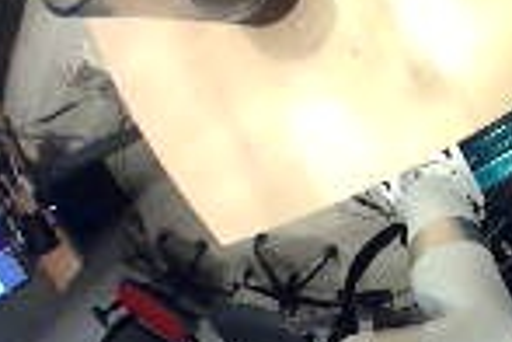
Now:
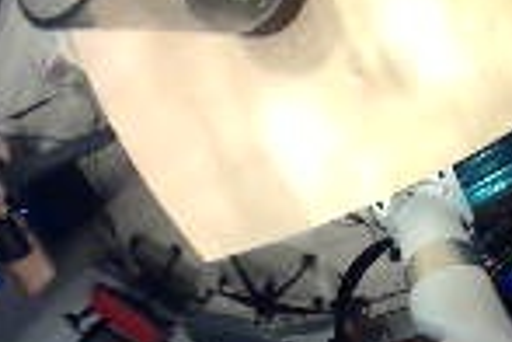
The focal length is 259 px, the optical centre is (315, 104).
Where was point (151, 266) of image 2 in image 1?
[178, 262]
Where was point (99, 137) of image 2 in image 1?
[126, 136]
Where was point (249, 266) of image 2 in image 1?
[273, 259]
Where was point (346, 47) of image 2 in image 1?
[344, 30]
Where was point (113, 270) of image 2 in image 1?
[141, 266]
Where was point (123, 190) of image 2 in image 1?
[151, 188]
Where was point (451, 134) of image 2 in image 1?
[450, 107]
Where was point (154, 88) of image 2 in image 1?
[172, 79]
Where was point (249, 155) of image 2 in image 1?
[258, 137]
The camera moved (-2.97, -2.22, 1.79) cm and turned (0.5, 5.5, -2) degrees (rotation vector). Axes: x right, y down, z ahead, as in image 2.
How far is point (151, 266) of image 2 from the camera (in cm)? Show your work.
In image 1: (178, 262)
Lens distortion: too large to triangulate
Estimated depth ~ 147.6 cm
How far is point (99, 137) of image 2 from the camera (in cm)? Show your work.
In image 1: (126, 136)
Lens distortion: too large to triangulate
Estimated depth ~ 88.0 cm
